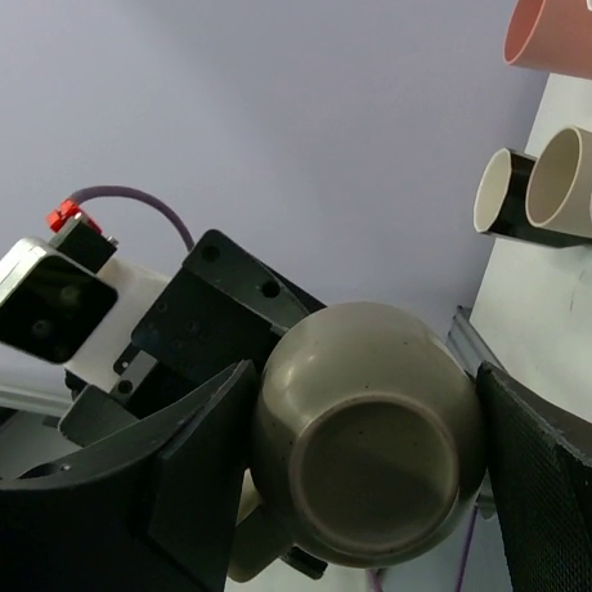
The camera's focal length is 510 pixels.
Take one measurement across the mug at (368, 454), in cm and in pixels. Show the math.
Real span ≈ 6.2 cm
Edge pixels: (368, 303), (368, 566)
Span in pixels = 566 − 303 = 263 px
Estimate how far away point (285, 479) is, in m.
0.11
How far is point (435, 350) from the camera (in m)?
0.12
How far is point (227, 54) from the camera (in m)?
0.69
